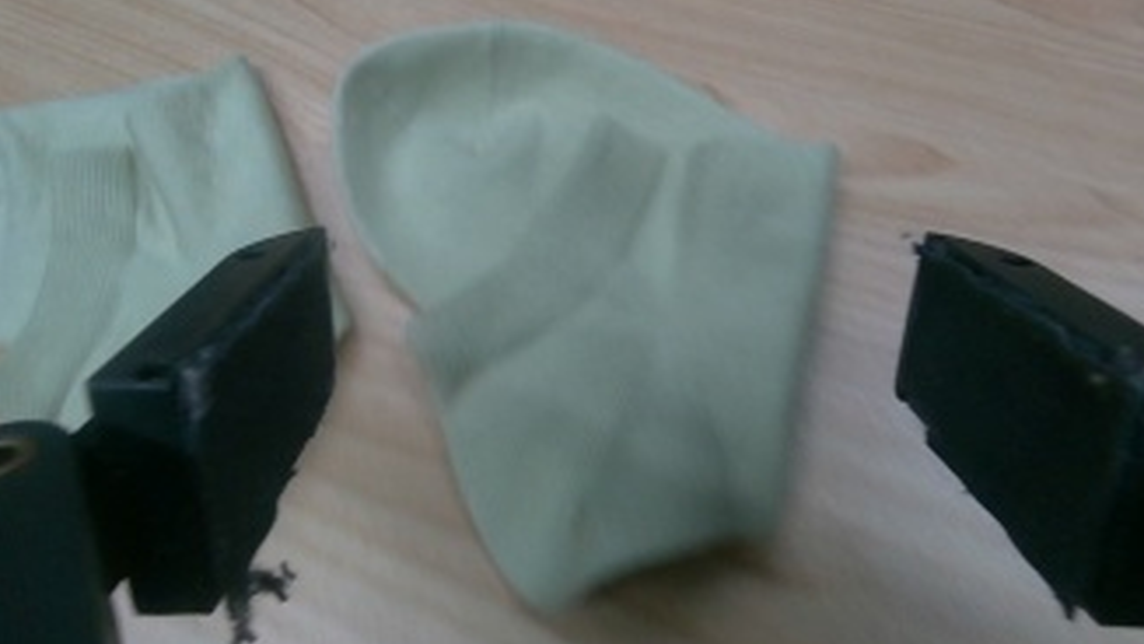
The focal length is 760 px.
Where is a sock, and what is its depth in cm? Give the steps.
Pixel: (589, 222)
Edge pixels: (414, 345), (830, 199)
Size in the image = sqrt((830 - 414)^2 + (345 - 199)^2) = 441 px
True size ≈ 9.5 cm
Depth = focal length * true size / size in the image = 760 * 9.5 / 441 = 16.4 cm
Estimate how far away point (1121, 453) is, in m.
0.065
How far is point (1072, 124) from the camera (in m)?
0.167
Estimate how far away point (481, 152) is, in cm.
18.3
